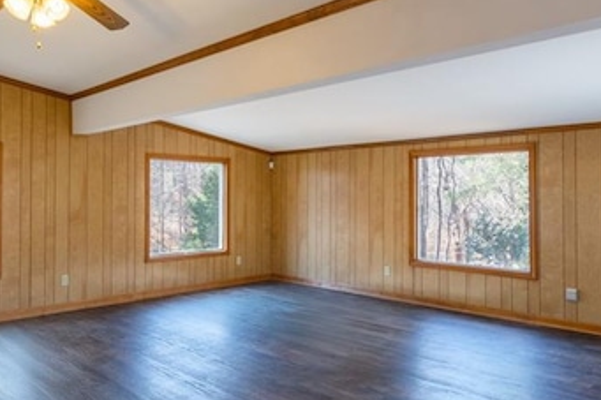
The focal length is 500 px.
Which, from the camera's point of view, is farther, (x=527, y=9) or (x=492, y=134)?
(x=492, y=134)

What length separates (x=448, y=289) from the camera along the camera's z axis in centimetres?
637

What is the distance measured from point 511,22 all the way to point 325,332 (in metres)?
3.53

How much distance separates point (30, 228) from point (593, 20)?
539 cm

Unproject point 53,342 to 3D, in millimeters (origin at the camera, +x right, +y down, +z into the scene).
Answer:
(-2264, 1299, 4418)

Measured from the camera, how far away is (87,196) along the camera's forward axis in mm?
5842

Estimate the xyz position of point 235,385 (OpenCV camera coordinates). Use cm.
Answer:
(-48, 131, 361)

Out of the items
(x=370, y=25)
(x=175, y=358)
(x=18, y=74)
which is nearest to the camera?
(x=370, y=25)

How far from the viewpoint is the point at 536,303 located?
5716 millimetres

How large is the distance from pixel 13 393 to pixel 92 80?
3.08m

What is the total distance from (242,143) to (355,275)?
2.60m

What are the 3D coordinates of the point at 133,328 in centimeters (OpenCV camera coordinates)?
(-171, 130, 498)

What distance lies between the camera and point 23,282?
5293 mm

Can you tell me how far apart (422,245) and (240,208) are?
2.77 metres

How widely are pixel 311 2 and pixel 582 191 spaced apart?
386cm

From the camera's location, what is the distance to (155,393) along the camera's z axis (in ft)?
11.1

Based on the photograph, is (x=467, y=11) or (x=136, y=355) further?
(x=136, y=355)

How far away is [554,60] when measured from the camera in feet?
12.2

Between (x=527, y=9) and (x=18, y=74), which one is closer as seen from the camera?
(x=527, y=9)

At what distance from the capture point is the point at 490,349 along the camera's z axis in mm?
4669

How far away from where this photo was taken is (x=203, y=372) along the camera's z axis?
3832 millimetres

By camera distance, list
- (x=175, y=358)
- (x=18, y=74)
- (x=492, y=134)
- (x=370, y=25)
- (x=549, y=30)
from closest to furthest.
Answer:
(x=549, y=30), (x=370, y=25), (x=175, y=358), (x=18, y=74), (x=492, y=134)

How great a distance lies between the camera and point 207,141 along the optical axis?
288 inches
